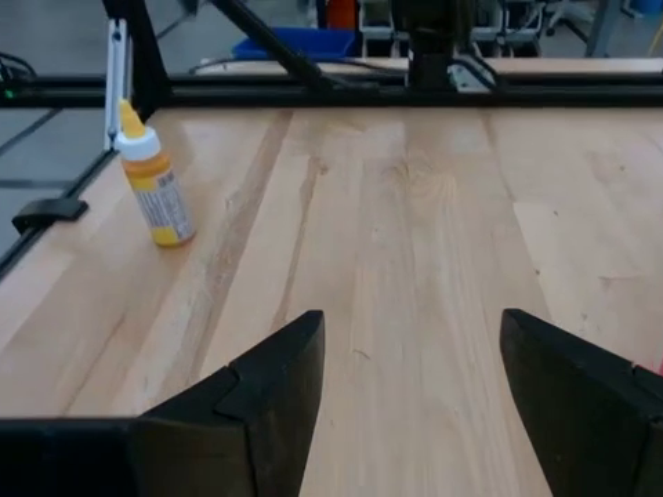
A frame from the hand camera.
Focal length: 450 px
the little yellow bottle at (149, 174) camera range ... 13.1 inches
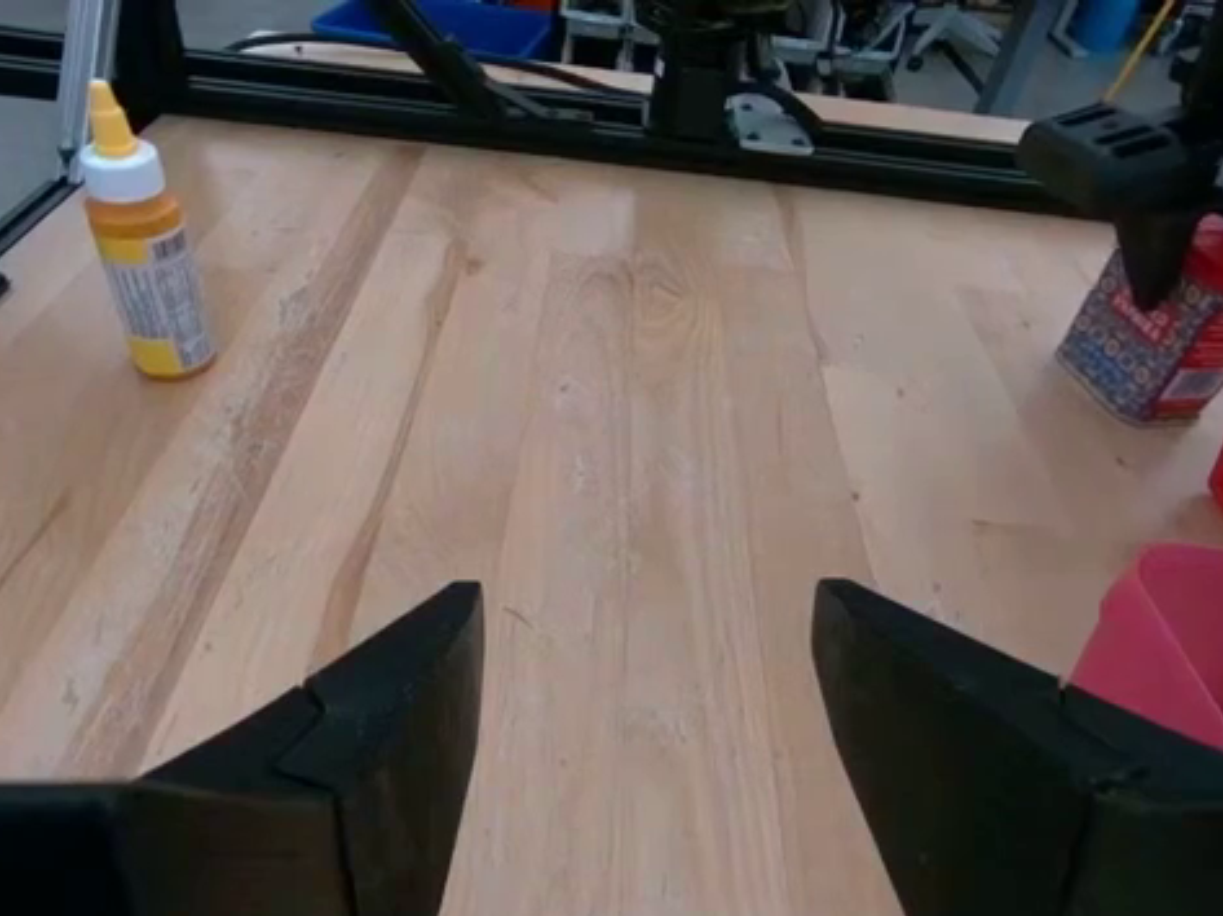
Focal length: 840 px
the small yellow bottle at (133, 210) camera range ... 12.3 inches
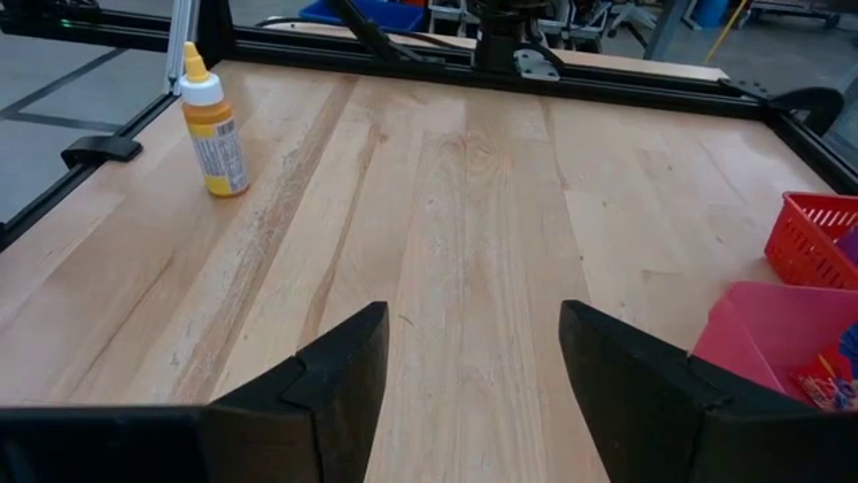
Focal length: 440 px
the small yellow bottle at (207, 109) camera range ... 12.4 inches
